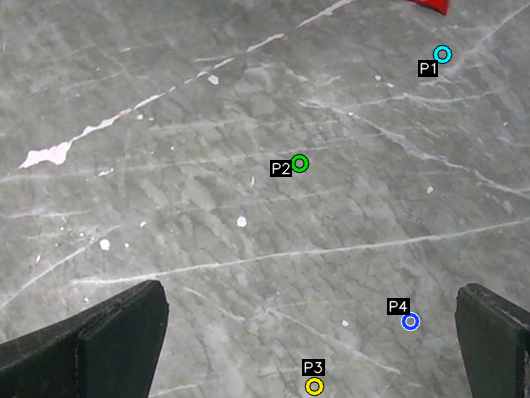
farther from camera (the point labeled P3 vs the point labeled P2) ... The point labeled P2.
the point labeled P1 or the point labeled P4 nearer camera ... The point labeled P4.
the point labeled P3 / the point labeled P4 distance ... 2.9 in.
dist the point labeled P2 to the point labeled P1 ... 5.4 in.
